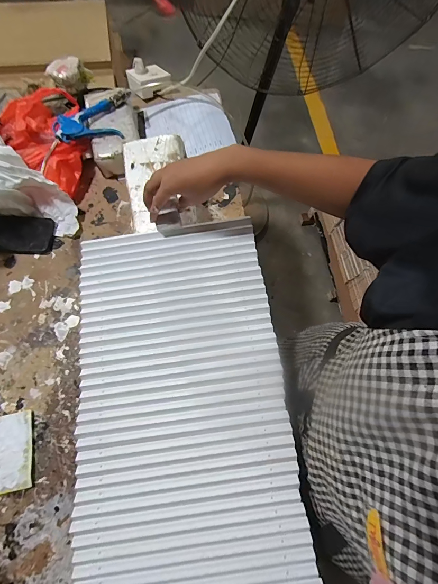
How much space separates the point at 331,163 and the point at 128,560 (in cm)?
55.8

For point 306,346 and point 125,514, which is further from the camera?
point 306,346

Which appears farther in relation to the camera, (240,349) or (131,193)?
(131,193)

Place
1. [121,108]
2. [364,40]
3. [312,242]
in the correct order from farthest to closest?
[312,242] > [364,40] > [121,108]

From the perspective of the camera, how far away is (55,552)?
1.413ft

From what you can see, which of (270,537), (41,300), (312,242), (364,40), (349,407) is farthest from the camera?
(312,242)

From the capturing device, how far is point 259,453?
39.7 cm

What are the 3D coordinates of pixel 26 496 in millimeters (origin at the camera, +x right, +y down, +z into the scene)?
(-296, 314, 453)

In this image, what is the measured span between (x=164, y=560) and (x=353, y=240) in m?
0.451

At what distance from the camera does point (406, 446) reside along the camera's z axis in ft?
0.710

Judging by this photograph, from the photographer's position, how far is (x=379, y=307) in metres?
0.277

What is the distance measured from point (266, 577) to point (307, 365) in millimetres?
267

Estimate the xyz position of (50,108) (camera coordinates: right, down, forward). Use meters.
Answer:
(-0.363, -0.396, 0.636)

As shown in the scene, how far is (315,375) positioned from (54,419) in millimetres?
436

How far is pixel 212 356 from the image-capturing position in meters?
0.442

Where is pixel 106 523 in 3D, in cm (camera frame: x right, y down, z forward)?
(-14.1, 29.1, 37.0)

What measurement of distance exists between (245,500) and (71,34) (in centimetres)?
180.0

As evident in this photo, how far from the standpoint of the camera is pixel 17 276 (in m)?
0.577

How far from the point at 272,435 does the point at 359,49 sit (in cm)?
94.5

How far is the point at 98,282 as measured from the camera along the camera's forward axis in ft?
1.570

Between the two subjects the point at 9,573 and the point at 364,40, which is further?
the point at 364,40

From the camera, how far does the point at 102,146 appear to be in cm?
61.4

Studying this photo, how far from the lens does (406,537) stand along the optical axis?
8.13 inches
